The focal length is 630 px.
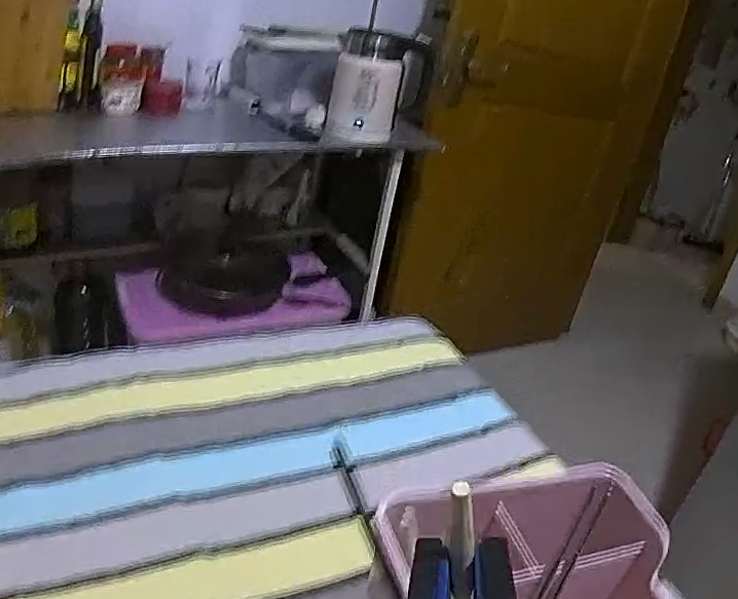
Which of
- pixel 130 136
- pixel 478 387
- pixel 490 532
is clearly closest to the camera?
pixel 490 532

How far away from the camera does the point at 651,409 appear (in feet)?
6.341

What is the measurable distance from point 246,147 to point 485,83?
65.3 centimetres

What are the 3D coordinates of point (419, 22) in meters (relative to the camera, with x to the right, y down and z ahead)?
(0.124, -0.827, 1.745)

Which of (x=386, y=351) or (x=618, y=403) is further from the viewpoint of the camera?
(x=618, y=403)

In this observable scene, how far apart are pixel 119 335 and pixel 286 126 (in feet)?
2.108

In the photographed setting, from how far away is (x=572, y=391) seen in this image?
1.948 meters

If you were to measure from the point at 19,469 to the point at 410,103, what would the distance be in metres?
1.115

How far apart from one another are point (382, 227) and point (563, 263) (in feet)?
2.717

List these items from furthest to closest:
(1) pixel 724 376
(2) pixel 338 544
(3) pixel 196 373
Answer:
1. (1) pixel 724 376
2. (3) pixel 196 373
3. (2) pixel 338 544

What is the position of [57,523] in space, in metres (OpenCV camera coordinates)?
(-0.231, 0.150, 0.397)

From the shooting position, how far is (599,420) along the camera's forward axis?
183.2cm

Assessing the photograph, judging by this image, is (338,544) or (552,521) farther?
(338,544)

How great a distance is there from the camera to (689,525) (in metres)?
1.175

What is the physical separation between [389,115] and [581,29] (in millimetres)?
663

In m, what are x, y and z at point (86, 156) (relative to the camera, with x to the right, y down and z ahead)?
(-0.523, -0.274, 1.067)

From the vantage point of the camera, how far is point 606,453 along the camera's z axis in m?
1.685

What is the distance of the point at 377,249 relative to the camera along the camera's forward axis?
1.507m

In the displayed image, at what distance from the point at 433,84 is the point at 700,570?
1.275 meters

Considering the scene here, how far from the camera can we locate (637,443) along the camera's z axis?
1756 mm

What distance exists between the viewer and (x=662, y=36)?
5.598 feet

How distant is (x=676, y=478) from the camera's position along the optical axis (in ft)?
5.350

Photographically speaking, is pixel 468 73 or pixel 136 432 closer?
pixel 136 432
